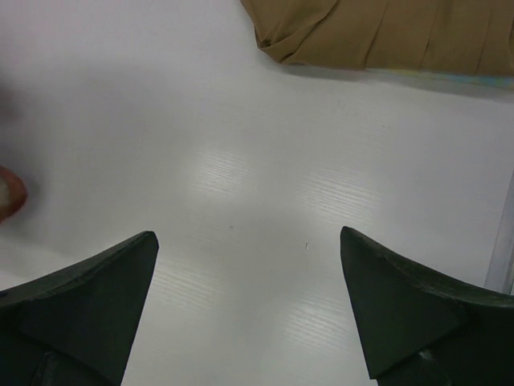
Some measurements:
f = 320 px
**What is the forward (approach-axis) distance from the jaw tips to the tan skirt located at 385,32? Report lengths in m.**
0.238m.

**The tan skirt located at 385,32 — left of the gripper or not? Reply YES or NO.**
NO.

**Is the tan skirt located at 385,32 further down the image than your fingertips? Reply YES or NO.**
NO.

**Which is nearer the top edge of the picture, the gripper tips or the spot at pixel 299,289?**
The gripper tips.

